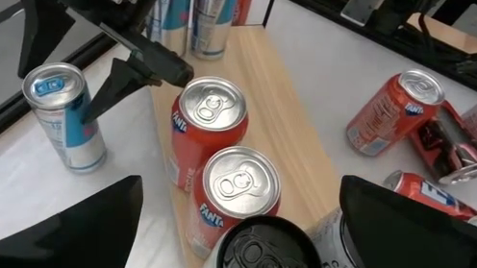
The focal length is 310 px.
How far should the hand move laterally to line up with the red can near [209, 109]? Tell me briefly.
Probably 0.5 inches left.
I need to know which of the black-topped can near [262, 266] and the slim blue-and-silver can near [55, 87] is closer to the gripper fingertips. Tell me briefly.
The black-topped can.
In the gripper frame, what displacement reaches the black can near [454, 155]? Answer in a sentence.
You'd move 12.2 inches right, 4.3 inches down and 10.8 inches forward.
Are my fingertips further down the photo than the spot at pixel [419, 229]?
No.
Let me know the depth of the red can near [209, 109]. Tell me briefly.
Close to 9.5 inches.
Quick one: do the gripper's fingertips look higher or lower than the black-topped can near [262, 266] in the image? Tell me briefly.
In the image, the gripper's fingertips appear higher than the black-topped can near [262, 266].
